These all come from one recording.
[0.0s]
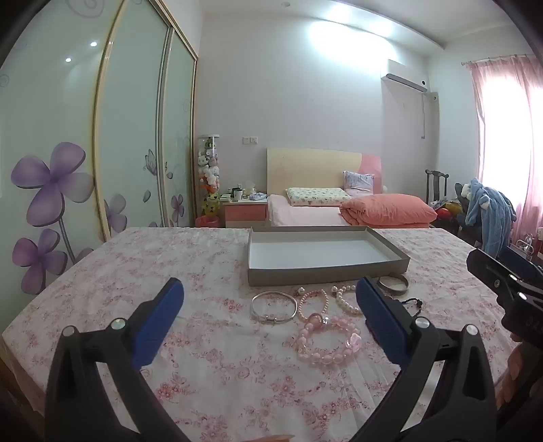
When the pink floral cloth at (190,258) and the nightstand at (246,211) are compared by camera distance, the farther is the nightstand.
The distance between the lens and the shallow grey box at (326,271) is 1.1 feet.
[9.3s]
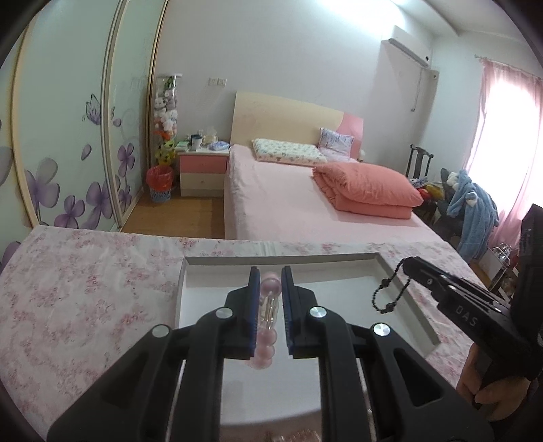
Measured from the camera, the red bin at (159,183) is 5.4 feet away.
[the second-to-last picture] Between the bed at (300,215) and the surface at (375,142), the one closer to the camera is the bed at (300,215).
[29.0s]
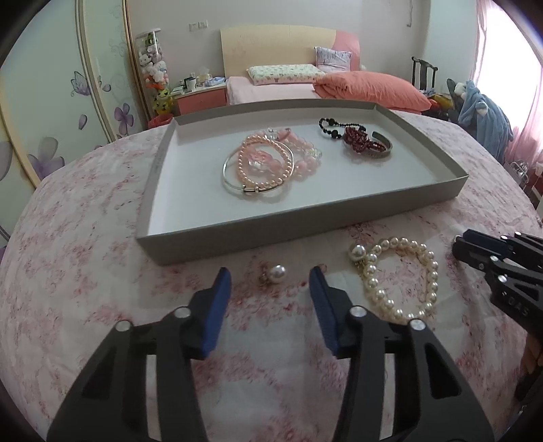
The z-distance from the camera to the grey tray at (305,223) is 0.4 feet.
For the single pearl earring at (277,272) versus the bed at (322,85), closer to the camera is the single pearl earring.
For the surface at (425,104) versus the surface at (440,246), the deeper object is the surface at (425,104).
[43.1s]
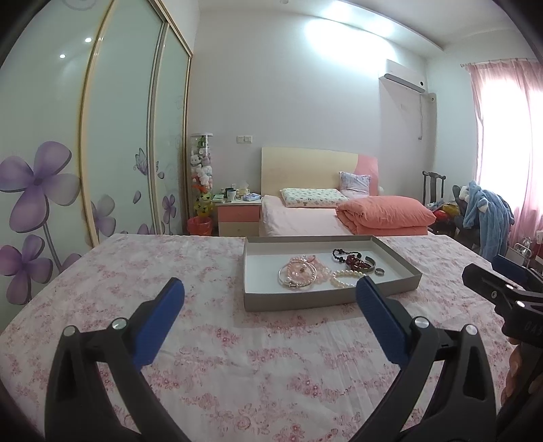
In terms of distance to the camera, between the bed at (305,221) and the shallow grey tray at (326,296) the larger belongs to the bed.
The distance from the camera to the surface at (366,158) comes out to 7.7 feet.
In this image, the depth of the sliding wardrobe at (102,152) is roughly 2.6 feet.
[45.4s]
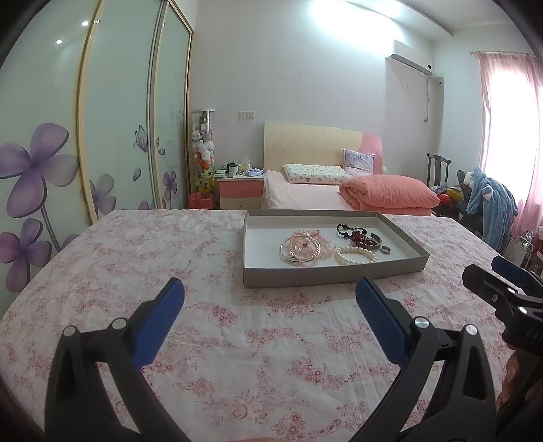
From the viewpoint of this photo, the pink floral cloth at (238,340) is 0.7 feet away.
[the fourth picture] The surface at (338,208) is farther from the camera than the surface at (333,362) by 5.1 feet.
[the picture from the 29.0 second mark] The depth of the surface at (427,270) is 0.4 feet.
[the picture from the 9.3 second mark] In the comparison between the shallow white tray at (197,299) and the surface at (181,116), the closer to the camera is the shallow white tray at (197,299).
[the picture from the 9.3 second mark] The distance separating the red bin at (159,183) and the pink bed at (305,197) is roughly 4.2 feet.
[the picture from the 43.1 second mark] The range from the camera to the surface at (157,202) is 5.0 feet.
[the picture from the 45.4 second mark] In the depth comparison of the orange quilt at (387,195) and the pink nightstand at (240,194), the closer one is the orange quilt.
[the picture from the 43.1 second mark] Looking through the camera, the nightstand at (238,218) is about 7.0 feet away.
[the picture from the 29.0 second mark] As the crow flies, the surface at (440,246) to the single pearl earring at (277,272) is 0.5 feet.
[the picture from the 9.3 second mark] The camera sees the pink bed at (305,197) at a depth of 4.2 feet.
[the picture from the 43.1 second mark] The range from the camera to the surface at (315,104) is 7.1 feet.
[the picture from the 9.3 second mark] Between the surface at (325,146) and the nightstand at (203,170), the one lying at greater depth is the surface at (325,146).
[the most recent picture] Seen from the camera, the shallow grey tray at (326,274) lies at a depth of 0.9 feet.
